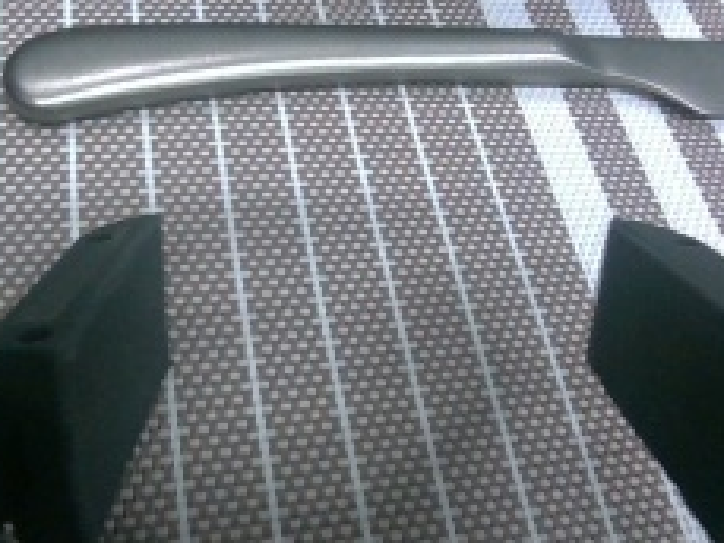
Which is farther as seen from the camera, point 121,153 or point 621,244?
point 121,153

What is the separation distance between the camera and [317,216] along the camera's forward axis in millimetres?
121

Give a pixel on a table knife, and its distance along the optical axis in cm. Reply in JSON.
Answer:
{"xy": [441, 61], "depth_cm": 14.0}

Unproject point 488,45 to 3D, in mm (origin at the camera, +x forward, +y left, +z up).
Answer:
(144, -26, 48)

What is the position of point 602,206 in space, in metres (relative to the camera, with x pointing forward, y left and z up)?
(0.138, -0.047, 0.013)

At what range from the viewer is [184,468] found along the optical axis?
0.10m

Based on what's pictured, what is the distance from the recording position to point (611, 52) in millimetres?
153

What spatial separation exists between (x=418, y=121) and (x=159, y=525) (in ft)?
0.28

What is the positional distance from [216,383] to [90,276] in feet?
0.12

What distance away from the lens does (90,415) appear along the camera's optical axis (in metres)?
0.07

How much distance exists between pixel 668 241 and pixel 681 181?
6.1cm

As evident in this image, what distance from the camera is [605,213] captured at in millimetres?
137

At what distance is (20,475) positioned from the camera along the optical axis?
65 millimetres

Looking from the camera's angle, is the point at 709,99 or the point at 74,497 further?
the point at 709,99

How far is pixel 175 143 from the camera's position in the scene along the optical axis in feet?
0.40

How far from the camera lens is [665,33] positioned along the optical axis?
0.544 ft

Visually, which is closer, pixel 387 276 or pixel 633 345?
pixel 633 345

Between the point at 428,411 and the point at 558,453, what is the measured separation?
2.2 cm
